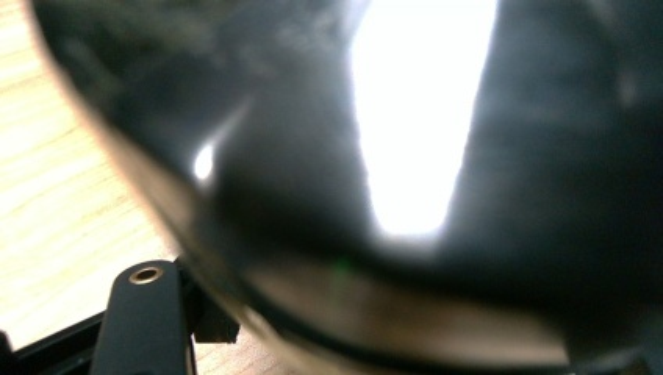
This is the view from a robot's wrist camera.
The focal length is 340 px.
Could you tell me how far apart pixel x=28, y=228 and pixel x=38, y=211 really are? ~0.9 cm
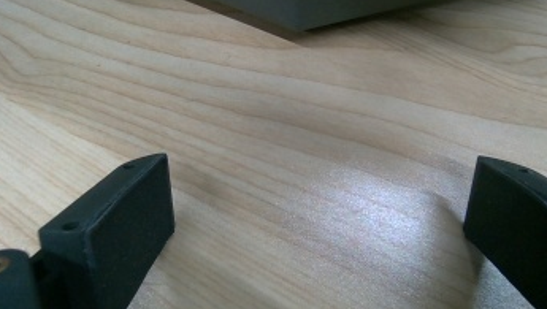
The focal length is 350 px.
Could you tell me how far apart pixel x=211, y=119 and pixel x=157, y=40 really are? ~6.2 cm
